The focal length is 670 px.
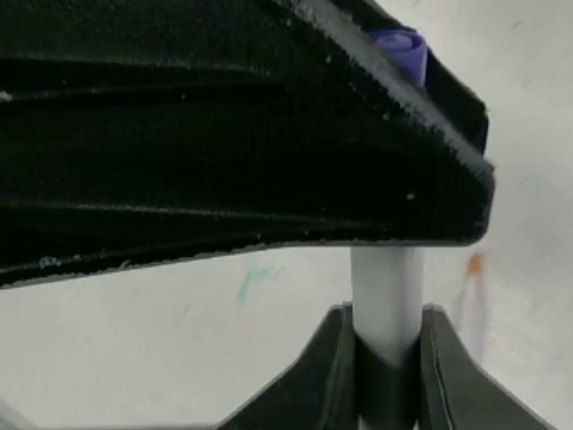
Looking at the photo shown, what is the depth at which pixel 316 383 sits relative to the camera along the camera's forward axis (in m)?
0.10

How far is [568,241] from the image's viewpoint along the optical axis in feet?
0.86

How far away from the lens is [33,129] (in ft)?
0.28

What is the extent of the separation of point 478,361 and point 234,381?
0.400 ft

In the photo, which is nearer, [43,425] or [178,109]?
[178,109]

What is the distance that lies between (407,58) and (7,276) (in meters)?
0.06

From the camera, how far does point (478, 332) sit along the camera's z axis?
28.2 cm

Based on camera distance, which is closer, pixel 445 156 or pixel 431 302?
pixel 445 156

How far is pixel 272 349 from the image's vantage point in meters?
0.33

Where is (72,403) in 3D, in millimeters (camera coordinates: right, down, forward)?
(-114, 102, 380)

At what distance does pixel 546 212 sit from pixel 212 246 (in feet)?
0.69

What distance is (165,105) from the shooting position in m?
0.08

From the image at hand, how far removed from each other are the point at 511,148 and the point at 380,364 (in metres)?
0.17

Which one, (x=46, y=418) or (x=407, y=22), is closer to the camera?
(x=407, y=22)

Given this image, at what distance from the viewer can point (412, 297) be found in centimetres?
12.6

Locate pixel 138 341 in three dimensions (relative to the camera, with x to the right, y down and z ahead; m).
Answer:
(-0.075, 0.065, 0.358)

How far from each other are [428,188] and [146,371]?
0.968ft

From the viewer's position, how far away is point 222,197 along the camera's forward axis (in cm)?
9.1

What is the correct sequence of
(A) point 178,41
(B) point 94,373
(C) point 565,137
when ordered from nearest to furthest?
(A) point 178,41
(C) point 565,137
(B) point 94,373

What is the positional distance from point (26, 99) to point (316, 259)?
237 mm

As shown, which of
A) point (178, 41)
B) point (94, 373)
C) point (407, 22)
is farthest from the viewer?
point (94, 373)

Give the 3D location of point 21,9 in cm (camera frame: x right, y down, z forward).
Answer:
(-2.9, -2.3, 7.9)

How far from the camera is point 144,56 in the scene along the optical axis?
8.1 cm
